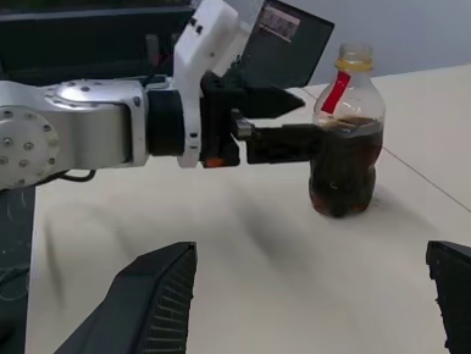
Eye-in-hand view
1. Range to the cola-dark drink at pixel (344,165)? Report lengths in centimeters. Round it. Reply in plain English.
The estimated depth of the cola-dark drink at pixel (344,165) from the camera is 40 centimeters.
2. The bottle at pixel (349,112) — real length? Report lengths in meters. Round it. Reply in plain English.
Lengthwise, the bottle at pixel (349,112) comes in at around 0.14 meters.
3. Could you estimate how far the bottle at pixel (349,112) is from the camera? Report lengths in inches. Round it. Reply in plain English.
The range from the camera to the bottle at pixel (349,112) is 15 inches.
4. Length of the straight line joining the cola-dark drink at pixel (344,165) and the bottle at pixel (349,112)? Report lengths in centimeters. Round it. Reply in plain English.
The vector from the cola-dark drink at pixel (344,165) to the bottle at pixel (349,112) has a length of 4 centimeters.
